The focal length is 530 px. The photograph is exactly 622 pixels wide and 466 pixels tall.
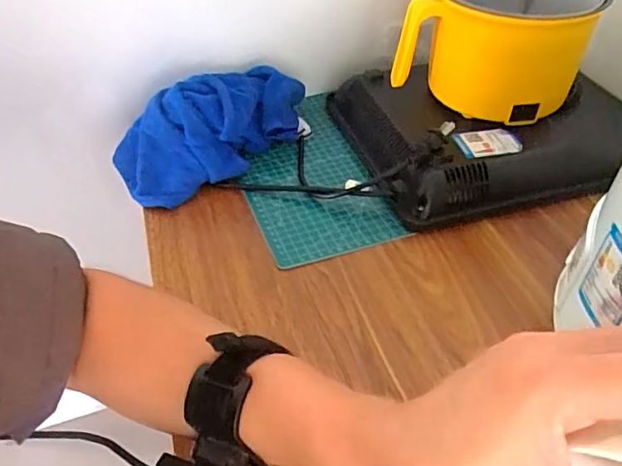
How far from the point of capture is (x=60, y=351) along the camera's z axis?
29.5 centimetres

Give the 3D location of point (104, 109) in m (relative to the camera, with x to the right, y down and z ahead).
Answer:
(-0.413, -0.248, 1.054)

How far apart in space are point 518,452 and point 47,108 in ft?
3.689

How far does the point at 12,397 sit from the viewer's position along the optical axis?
27.7 centimetres

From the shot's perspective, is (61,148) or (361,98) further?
(61,148)

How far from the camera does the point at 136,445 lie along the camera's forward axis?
1.060m

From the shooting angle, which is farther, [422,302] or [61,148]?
[61,148]

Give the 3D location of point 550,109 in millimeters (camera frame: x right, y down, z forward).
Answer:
(263, -136, 589)

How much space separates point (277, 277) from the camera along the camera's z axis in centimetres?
50.2

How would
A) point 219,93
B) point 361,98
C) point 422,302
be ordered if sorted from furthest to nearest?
point 361,98 > point 219,93 > point 422,302

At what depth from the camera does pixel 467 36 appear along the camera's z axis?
53.3 centimetres

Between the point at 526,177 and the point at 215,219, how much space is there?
0.330m

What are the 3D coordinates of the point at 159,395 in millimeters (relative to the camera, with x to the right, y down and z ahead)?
(-84, 90, 293)

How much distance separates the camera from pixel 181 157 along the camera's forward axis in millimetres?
587

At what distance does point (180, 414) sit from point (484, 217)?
0.378 metres

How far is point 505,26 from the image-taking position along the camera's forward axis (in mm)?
513

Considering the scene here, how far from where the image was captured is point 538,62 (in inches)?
21.79

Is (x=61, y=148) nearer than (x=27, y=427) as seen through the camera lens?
No

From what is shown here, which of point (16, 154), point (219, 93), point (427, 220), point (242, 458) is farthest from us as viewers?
point (16, 154)

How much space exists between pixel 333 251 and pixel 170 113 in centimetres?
23.4

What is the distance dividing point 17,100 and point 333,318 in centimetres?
95.3

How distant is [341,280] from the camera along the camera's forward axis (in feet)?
1.627

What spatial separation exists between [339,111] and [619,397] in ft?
1.873
